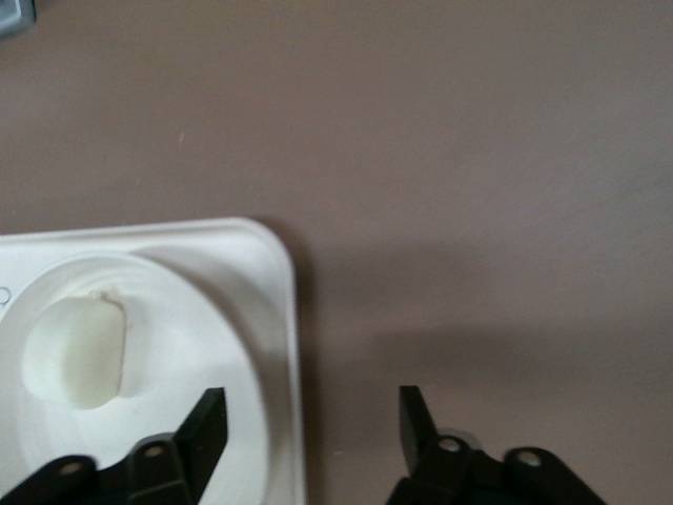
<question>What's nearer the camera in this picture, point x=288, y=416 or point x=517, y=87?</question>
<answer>point x=517, y=87</answer>
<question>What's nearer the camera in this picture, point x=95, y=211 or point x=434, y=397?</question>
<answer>point x=434, y=397</answer>
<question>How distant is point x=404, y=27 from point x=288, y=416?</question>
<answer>about 21.7 centimetres</answer>
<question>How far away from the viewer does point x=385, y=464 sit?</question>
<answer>about 21.6 centimetres</answer>
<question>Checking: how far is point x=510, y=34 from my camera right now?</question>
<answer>about 19.4 centimetres</answer>
